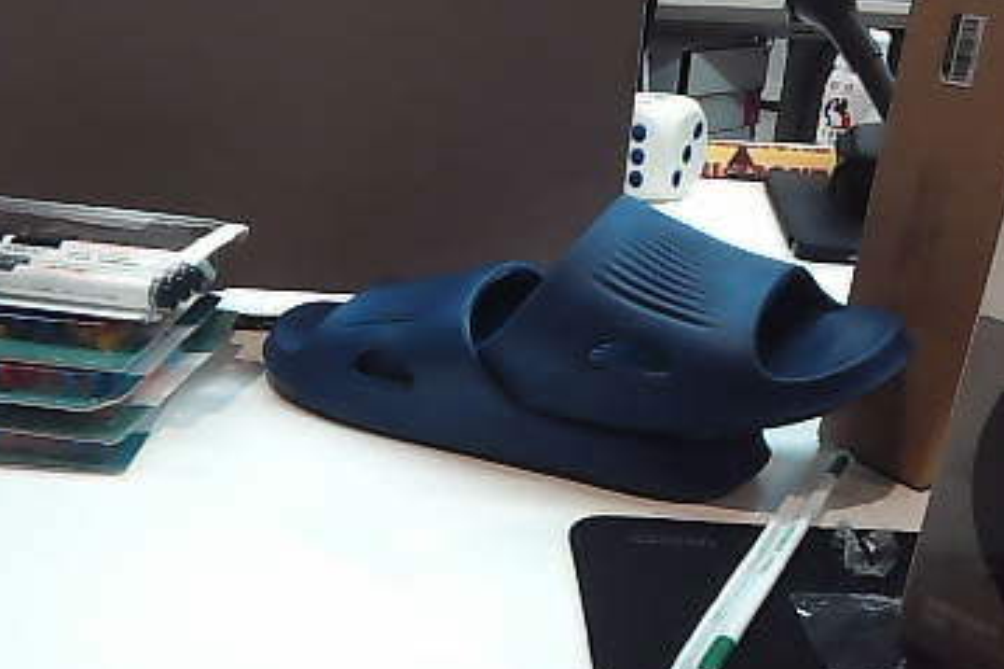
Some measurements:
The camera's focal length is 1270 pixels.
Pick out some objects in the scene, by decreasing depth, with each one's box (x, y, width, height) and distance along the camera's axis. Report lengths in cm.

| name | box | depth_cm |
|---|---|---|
| white dice | [624, 92, 84, 110] | 113.0 |
| blue slipper | [266, 263, 503, 238] | 62.0 |
| blue slipper | [481, 199, 428, 238] | 55.7 |

